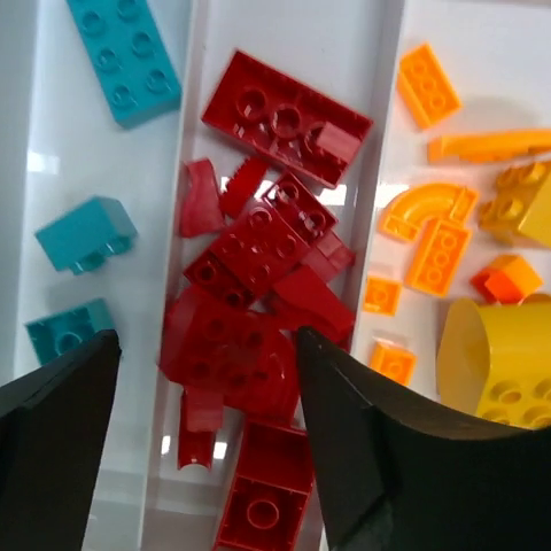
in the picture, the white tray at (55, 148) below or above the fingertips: Above.
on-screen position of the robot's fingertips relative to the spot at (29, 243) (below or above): Below.
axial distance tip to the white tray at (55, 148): 10.6 cm.
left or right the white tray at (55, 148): Left.
